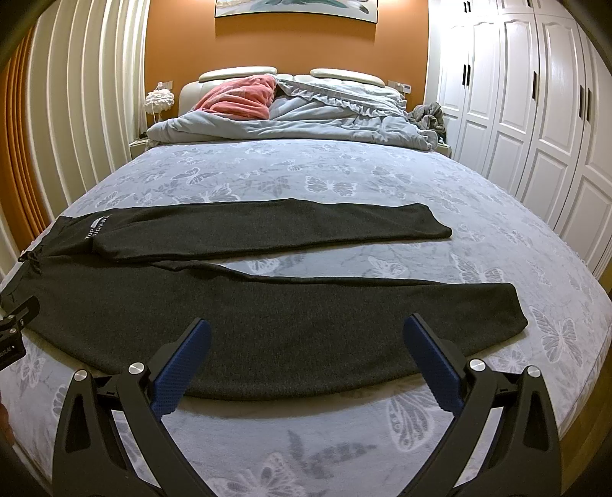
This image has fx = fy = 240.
Which is more close to camera, the spot at (315,326) or the spot at (432,86)?
The spot at (315,326).
What distance separates the spot at (489,260) from the camera?
330 millimetres.
Estimate how far the spot at (432,86) lies from the spot at (234,357) in the physical scene.
2606 millimetres.
